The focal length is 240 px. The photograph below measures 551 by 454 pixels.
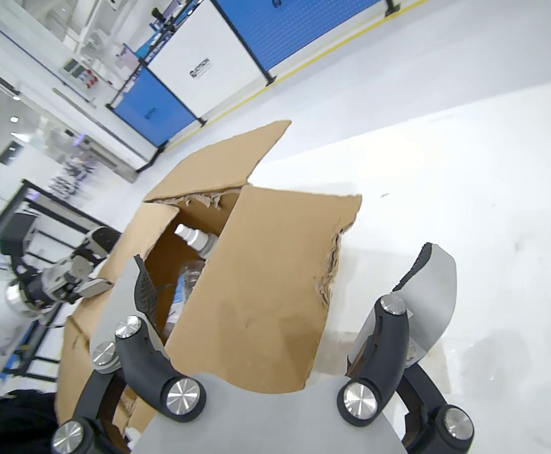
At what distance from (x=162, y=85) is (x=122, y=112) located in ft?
3.328

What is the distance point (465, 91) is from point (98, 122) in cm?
453.7

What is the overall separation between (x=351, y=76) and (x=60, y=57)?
13.073ft

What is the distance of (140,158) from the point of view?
415.1 centimetres

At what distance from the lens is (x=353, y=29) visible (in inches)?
92.32

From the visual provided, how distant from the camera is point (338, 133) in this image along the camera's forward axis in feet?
5.309

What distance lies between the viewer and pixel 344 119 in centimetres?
165.6

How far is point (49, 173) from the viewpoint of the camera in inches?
168.12

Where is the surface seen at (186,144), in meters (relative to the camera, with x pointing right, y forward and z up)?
(-1.415, 3.855, 1.256)

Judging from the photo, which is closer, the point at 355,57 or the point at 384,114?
the point at 384,114

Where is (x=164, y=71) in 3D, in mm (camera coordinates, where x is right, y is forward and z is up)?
(-1534, 3342, 2106)

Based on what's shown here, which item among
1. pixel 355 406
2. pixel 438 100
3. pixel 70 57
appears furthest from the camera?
pixel 70 57

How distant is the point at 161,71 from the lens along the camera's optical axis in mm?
3342

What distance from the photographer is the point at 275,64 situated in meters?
2.878

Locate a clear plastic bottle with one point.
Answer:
(183, 286)

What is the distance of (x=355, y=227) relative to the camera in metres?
0.345

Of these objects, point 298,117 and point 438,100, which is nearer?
point 438,100

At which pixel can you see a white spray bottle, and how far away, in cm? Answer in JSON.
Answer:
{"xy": [193, 238], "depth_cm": 35.5}

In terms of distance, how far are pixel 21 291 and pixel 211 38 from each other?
11.110 ft
